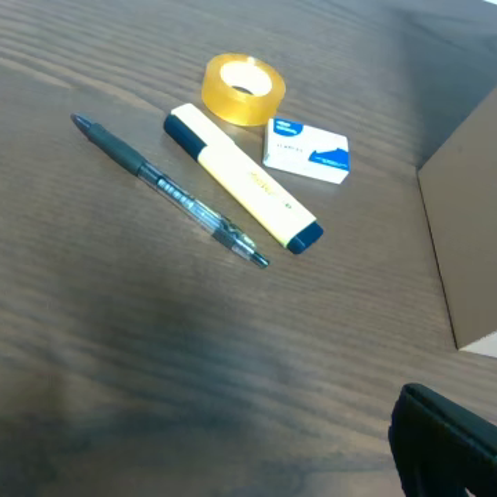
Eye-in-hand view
Operator: To center the black pen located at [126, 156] on the gripper's axis, what sideways and vertical motion is required, in inches? Answer in JSON. Count right and down as positive.
Robot: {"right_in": -1.3, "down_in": -0.3}
Operator: How far does the yellow highlighter sit from the gripper fingertips, in inches? Answer in JSON.
Robot: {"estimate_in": 6.9}
Operator: Would moving the gripper 4 inches in its pointing direction leave it still before the black pen? Answer in JSON.
Robot: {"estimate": true}
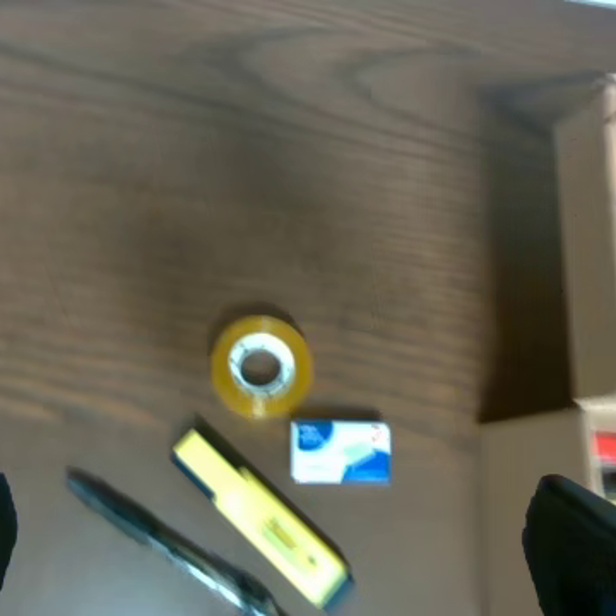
Operator: To center the yellow highlighter on the gripper's axis, what sideways and vertical motion is required, in inches? Answer in JSON. Use signs: + is right and down.
Robot: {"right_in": 0.5, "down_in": 6.5}
Operator: How far does the black pen sit from the gripper fingertips, in inches? Answer in JSON.
Robot: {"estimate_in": 8.6}
Operator: Would moving the gripper 3 inches in its pointing direction leave it still before the yellow highlighter? Answer in JSON.
Robot: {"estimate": true}
